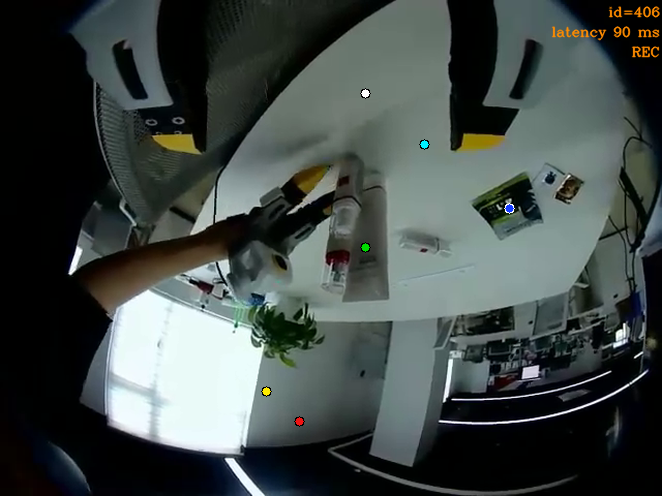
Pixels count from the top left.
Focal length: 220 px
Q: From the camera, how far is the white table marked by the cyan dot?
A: Approximately 24.3 centimetres
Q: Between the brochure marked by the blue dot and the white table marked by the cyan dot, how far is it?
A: Approximately 21.3 centimetres
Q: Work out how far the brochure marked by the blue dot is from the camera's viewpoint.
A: Approximately 28.5 centimetres
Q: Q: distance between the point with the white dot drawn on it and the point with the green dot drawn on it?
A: Approximately 18.3 centimetres
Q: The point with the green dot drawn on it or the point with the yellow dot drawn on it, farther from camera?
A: The point with the yellow dot drawn on it
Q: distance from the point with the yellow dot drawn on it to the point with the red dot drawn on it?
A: Approximately 74.2 centimetres
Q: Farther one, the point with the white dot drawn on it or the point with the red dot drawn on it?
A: The point with the red dot drawn on it
